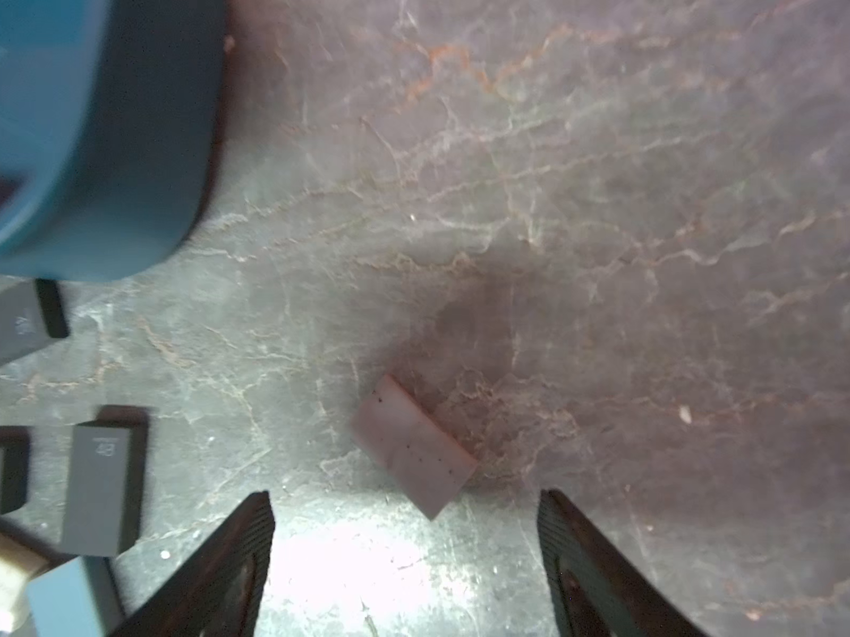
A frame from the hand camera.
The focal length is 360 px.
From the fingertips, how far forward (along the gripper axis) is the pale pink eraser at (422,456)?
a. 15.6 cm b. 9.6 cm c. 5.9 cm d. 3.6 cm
d
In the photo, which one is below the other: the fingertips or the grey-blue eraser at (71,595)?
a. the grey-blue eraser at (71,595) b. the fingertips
a
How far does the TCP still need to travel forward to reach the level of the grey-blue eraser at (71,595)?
1.2 cm
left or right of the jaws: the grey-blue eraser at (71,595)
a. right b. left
b
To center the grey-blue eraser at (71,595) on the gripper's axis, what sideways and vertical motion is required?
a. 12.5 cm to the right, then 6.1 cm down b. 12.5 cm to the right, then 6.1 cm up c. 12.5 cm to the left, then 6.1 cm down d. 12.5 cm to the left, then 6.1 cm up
c
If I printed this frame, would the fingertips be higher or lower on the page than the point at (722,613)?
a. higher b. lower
a
